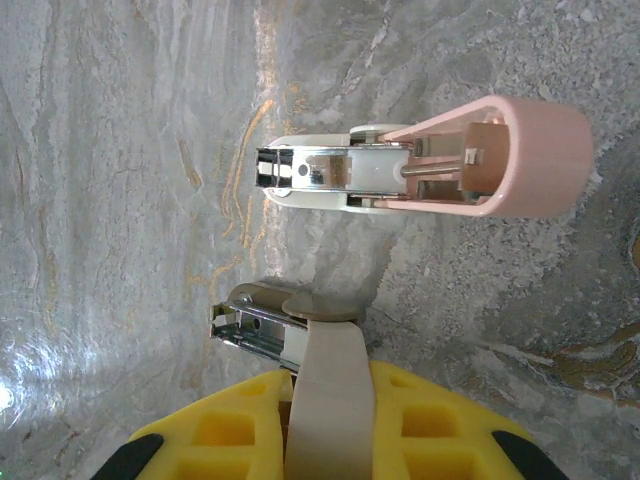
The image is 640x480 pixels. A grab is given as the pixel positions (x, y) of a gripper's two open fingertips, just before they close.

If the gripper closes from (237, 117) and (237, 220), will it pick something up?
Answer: No

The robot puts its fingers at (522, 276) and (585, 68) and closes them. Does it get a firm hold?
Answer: Yes

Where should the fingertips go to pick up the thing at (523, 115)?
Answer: [[440, 263], [483, 64]]

